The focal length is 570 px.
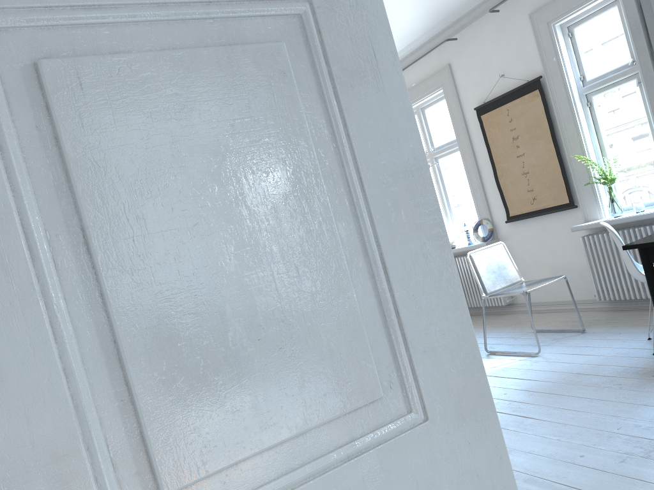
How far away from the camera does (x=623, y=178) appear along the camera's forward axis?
4.25 meters

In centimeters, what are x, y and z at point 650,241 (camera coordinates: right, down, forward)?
(152, -7, 266)

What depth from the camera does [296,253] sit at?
0.72 metres

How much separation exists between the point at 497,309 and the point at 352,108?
533 centimetres

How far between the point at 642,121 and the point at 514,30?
1.33 m

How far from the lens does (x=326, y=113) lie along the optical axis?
30.6 inches

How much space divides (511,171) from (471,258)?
49.0 inches

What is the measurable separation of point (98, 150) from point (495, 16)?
507 cm

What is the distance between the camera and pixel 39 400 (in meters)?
0.57

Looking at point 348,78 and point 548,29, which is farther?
point 548,29

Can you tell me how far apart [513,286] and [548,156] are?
1.21 m

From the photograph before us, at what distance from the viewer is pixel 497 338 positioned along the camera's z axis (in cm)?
478

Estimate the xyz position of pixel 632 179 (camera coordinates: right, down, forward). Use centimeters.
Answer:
(238, -59, 441)

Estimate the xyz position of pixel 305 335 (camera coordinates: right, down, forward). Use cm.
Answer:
(-3, 10, 71)

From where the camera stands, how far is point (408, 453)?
766 mm

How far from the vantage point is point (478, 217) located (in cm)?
570

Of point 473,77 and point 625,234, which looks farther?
point 473,77

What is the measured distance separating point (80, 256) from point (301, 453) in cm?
35

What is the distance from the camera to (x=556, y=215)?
16.2 feet

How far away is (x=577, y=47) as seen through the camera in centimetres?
450

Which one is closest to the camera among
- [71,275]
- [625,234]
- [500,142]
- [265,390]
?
[71,275]

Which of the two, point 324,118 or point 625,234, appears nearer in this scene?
point 324,118

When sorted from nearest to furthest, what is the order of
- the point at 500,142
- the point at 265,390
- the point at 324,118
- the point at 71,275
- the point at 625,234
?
the point at 71,275, the point at 265,390, the point at 324,118, the point at 625,234, the point at 500,142
